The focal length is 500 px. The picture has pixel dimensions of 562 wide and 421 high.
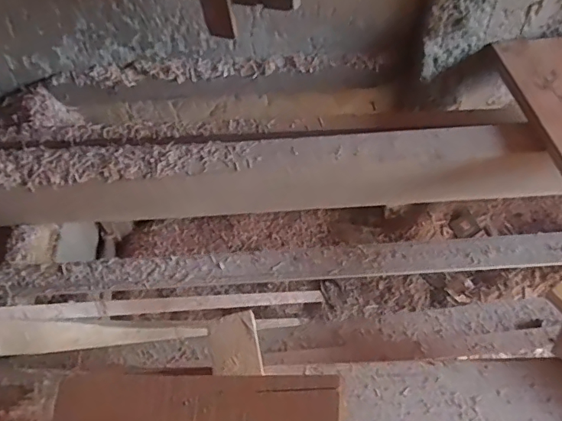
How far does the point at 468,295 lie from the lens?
1220mm

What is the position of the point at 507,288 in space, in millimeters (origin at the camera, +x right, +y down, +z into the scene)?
(552, 191, 1201)

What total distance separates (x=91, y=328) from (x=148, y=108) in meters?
0.462

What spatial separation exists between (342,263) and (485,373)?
0.925 ft

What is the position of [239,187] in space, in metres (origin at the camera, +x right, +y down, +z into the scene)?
(-0.067, -0.036, 0.824)

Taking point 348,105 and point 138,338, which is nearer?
point 138,338

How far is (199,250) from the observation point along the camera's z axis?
1.364 metres

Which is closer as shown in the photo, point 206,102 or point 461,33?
point 461,33

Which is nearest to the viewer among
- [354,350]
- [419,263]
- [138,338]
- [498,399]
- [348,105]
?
[498,399]

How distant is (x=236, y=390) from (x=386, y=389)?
208 millimetres

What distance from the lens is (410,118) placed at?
0.952 m

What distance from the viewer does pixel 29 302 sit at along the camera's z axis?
2.825 feet

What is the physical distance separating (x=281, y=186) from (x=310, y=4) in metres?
0.312

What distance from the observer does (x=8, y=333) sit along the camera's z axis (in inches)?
31.20

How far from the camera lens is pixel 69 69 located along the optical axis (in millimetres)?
965

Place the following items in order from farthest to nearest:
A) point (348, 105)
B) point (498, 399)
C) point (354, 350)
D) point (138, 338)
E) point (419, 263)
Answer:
point (348, 105)
point (138, 338)
point (419, 263)
point (354, 350)
point (498, 399)

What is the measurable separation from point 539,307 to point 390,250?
0.814ft

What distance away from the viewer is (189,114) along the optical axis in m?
1.063

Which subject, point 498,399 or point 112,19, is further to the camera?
point 112,19

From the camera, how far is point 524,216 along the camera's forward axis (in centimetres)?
127.7

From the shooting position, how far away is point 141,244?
4.459 feet

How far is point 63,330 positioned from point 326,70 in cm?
66.0

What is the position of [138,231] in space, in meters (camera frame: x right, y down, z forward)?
(-0.386, 0.058, 1.360)
